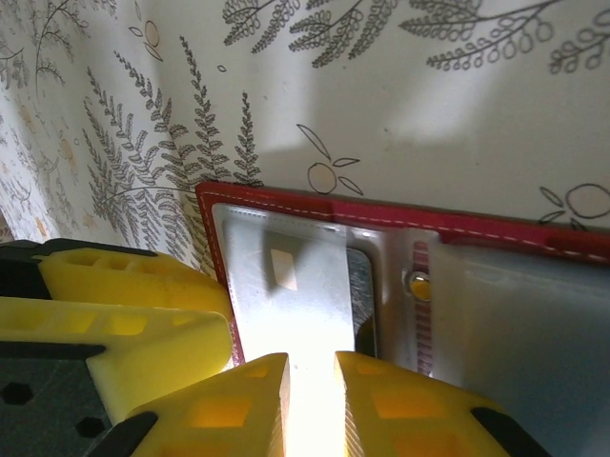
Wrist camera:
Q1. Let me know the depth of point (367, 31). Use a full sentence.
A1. The camera is separated from point (367, 31) by 69 millimeters.

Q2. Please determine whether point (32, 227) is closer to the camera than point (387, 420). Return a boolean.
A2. false

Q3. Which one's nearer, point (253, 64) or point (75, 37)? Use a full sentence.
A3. Weighing point (253, 64) against point (75, 37) for camera distance, the nearer is point (253, 64).

